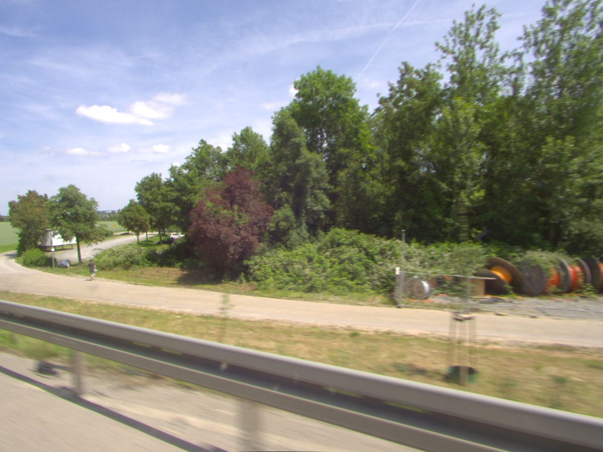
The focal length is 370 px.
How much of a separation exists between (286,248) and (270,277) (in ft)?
24.1

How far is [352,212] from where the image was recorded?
35255 mm

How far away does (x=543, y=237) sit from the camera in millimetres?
29302

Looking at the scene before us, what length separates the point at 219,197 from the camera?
1152 inches

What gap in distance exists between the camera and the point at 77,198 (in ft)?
126

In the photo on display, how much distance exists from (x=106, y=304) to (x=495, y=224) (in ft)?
94.2

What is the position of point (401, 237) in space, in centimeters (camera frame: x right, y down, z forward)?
(813, 91, 3081)

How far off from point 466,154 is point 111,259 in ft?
111

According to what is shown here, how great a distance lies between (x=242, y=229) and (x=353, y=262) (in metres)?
8.95

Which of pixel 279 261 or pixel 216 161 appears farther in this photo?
pixel 216 161

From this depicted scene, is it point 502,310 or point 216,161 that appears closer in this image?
point 502,310

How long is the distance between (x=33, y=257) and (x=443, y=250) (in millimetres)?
43150

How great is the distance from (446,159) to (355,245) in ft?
29.4

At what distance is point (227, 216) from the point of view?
28.2 metres

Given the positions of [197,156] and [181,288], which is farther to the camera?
[197,156]

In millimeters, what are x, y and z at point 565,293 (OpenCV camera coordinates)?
(16535, 4095, 24337)

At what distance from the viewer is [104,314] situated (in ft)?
61.6

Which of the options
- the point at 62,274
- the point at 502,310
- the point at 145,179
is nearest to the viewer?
the point at 502,310

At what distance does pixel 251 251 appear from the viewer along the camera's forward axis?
99.7ft

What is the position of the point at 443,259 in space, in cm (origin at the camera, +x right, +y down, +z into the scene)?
(1003, 229, 2687)

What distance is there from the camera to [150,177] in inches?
2512

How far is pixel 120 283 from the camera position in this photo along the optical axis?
29261 mm

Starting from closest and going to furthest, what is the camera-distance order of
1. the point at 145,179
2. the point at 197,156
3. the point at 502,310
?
1. the point at 502,310
2. the point at 197,156
3. the point at 145,179
